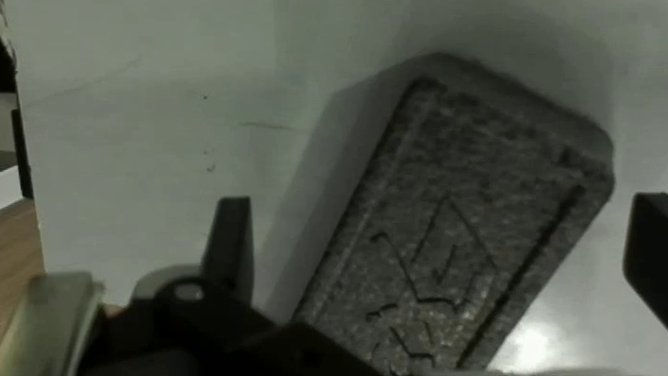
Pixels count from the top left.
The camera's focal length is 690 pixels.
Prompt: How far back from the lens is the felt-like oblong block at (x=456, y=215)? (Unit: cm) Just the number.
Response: 16.7

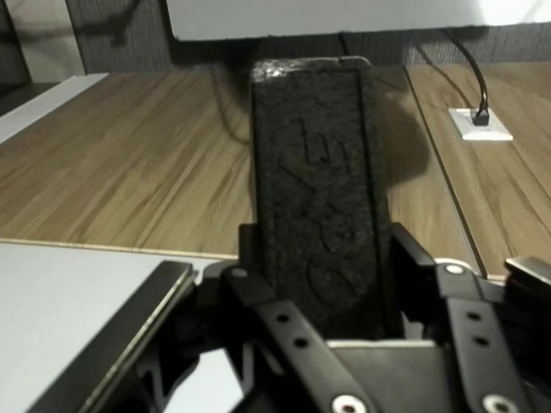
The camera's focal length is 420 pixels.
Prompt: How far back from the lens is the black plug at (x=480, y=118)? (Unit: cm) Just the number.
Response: 79.8

